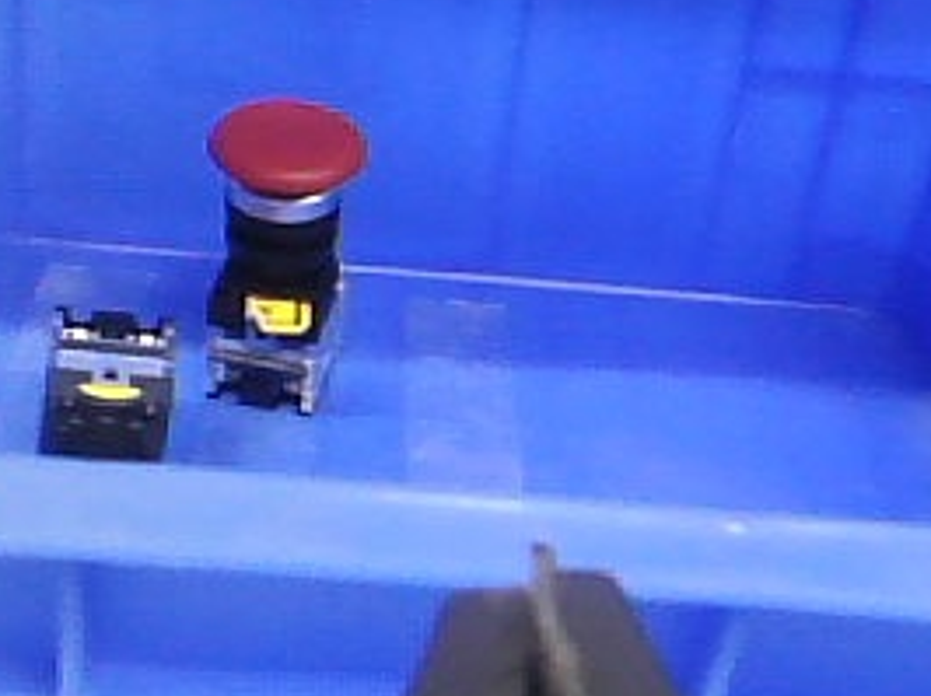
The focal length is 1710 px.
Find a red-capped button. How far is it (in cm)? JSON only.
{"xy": [288, 148], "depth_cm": 40.9}
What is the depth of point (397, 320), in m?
0.475
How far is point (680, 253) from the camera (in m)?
0.493
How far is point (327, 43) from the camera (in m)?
0.458
